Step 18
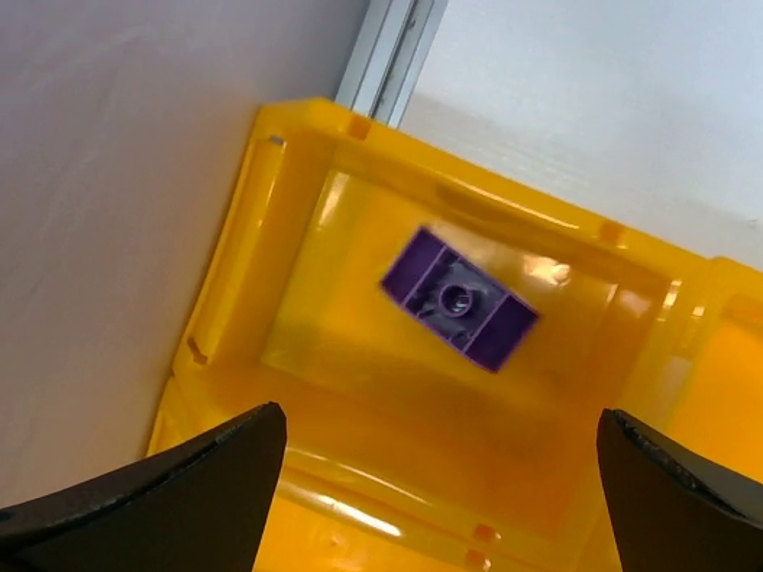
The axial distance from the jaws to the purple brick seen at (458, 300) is 77 mm.
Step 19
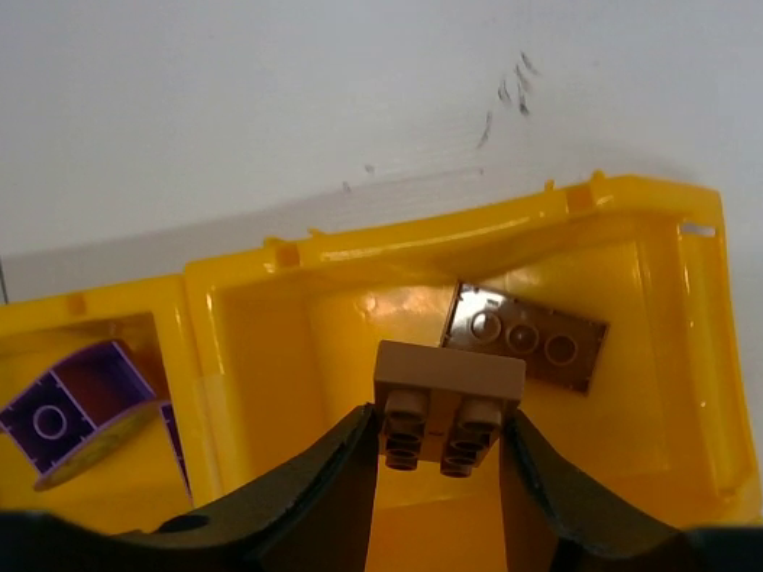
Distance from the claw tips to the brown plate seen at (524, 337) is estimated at 92 mm.
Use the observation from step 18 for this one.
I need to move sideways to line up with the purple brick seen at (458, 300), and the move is 4 mm right.
